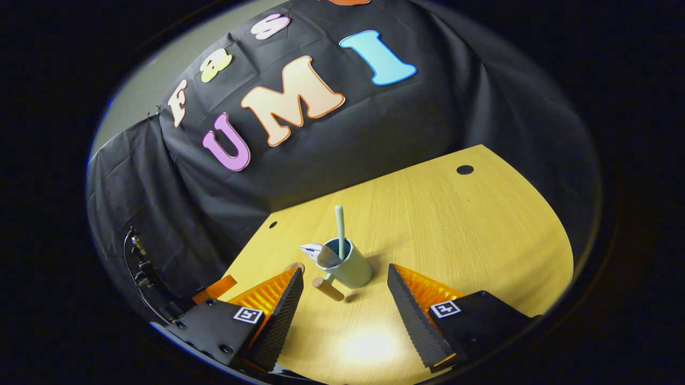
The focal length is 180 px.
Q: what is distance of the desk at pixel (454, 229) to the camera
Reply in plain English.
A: I'd say 282 mm.
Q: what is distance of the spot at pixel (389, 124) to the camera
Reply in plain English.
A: I'd say 536 mm.
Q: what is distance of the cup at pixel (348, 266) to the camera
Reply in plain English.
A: I'd say 261 mm.
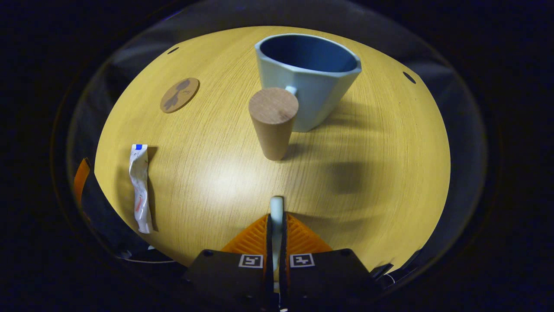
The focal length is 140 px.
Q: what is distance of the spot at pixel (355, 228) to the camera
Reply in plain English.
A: I'd say 130 mm.
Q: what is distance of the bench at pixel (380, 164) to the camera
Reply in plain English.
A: I'd say 144 mm.
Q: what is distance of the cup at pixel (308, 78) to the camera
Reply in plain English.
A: I'd say 62 mm.
